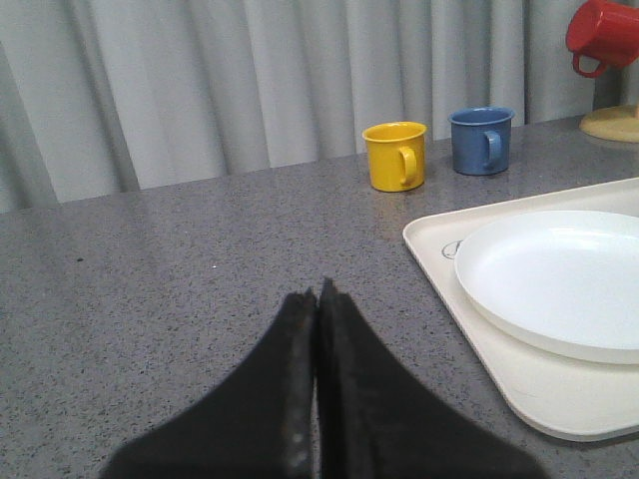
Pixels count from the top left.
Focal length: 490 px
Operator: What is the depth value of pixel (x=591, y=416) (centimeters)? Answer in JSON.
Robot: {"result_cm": 26.8}
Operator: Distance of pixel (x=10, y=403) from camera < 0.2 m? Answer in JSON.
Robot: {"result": false}
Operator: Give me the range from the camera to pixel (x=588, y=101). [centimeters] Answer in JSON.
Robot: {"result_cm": 77.5}
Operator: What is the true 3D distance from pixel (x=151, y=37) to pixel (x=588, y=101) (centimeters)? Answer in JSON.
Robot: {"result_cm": 66.0}
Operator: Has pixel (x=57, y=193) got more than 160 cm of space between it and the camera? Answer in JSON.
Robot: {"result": false}
